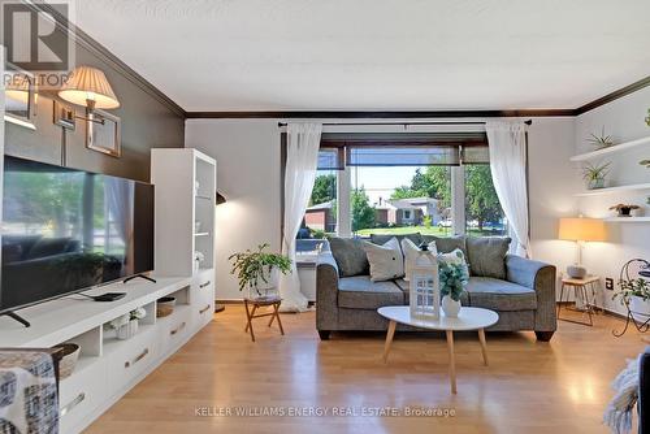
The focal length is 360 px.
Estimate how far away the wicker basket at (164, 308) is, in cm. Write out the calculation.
Edges: (165, 296), (165, 316)
Physical size ~ 15.5 cm
Apparent size = 316 - 296 = 20 px
Depth = focal length * physical size / apparent size = 360 * 15.5 / 20 = 279.0 cm
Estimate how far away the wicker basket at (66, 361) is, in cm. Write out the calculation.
Edges: (64, 343), (64, 378)
Physical size ~ 16.6 cm
Apparent size = 378 - 343 = 35 px
Depth = focal length * physical size / apparent size = 360 * 16.6 / 35 = 170.7 cm
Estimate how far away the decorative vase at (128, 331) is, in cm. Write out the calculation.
Edges: (116, 336), (138, 323)
Physical size ~ 16.1 cm
Apparent size = sqrt((138 - 116)**2 + (336 - 323)**2) = 26 px
Depth = focal length * physical size / apparent size = 360 * 16.1 / 26 = 222.9 cm
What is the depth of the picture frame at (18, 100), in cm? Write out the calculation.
Edges: (19, 71), (21, 126)
Physical size ~ 31.4 cm
Apparent size = sqrt((21 - 19)**2 + (126 - 71)**2) = 55 px
Depth = focal length * physical size / apparent size = 360 * 31.4 / 55 = 205.5 cm
